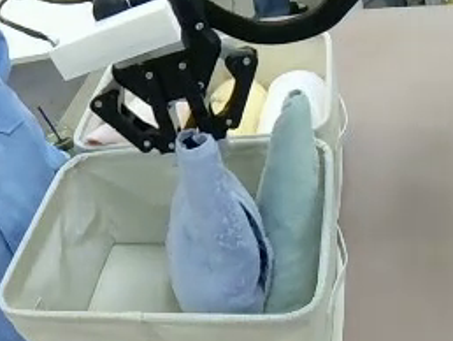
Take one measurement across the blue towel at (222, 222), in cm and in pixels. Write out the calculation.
Physical size ≈ 7.3 cm
Opposite edges: (171, 222), (260, 222)
Size in the image = 260 - 171 = 89 px
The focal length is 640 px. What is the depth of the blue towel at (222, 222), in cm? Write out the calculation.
Distance from the camera = focal length * physical size / size in the image = 640 * 7.3 / 89 = 52.5 cm
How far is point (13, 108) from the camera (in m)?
0.816
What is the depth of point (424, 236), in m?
0.642
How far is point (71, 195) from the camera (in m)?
0.670
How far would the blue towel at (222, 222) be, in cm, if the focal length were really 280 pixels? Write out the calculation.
Distance from the camera = focal length * physical size / size in the image = 280 * 7.3 / 89 = 23.0 cm
